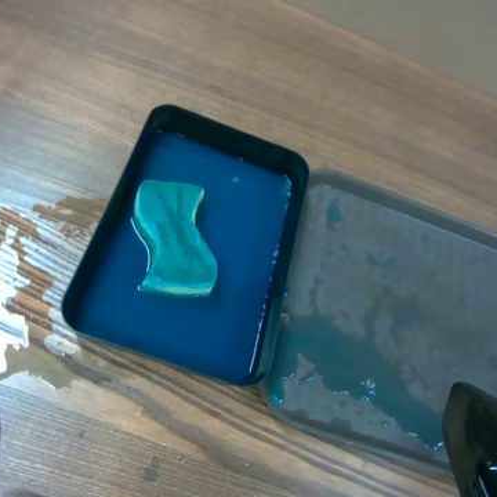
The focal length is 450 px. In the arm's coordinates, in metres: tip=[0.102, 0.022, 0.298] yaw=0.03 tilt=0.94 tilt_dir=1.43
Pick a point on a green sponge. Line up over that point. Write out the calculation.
Green sponge: at (182, 264)
Where the gripper would land: (130, 453)
Error right in the image ≈ 0.030 m
Error up in the image ≈ 0.162 m
Image right, in the arm's axes = (cos(yaw), sin(yaw)) = (cos(0.03), sin(0.03)) = (1.000, 0.030)
Image up, in the arm's axes = (-sin(yaw), cos(yaw)) = (-0.030, 1.000)
Move = error right · image right + error up · image up = 0.030 · (1.000, 0.030) + 0.162 · (-0.030, 1.000) = (0.025, 0.163) m
New position = tip + move = (0.102, 0.022) + (0.025, 0.163) = (0.127, 0.185) m
Length of the move = √(0.025² + 0.163²) = 0.165 m
Lined up before the move (within 0.02 m)? 0.165 ≥ 0.02, so no
